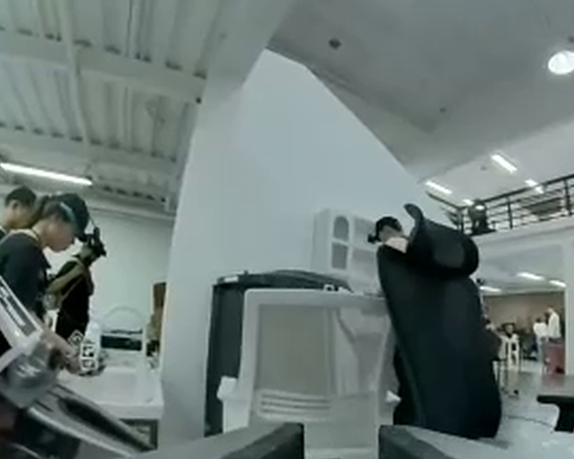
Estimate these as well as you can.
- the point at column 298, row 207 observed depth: 3.084m
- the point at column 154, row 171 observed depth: 3.952m
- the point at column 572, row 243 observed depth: 4.006m
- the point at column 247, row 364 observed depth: 0.859m
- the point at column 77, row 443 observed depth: 0.167m
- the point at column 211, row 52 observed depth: 2.319m
